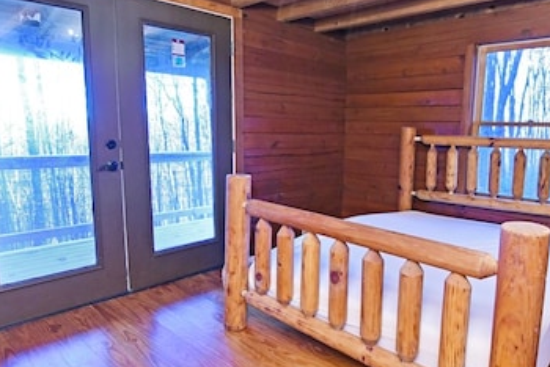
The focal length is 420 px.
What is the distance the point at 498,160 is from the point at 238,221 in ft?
6.77

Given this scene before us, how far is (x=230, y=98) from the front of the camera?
131 inches

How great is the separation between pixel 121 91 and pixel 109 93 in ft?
0.27

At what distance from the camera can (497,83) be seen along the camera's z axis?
10.7ft

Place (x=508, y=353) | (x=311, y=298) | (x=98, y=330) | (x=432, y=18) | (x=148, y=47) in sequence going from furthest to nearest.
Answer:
(x=432, y=18) > (x=148, y=47) > (x=98, y=330) > (x=311, y=298) > (x=508, y=353)

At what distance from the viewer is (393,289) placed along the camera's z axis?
183 cm

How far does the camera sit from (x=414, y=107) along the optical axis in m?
3.72

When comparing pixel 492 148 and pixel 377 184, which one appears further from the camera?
pixel 377 184

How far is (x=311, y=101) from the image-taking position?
13.0 ft

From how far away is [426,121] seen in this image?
143 inches

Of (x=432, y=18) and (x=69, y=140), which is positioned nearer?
(x=69, y=140)

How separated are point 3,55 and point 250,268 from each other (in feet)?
5.74

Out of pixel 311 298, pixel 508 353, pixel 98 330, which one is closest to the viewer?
pixel 508 353

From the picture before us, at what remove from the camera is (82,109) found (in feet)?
8.61

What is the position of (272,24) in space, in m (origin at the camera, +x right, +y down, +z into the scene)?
(-0.01, -1.33, 3.59)

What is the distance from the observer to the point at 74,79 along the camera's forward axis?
8.50 feet

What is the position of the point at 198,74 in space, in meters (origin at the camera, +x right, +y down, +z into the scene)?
(-0.55, -0.80, 3.16)

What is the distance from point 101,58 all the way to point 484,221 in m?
3.02

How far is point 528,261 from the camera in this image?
3.92ft

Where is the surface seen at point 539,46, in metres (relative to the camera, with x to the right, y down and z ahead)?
(1.95, -1.01, 3.01)

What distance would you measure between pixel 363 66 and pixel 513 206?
75.9 inches

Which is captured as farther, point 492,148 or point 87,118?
point 492,148

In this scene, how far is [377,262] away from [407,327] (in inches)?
10.0
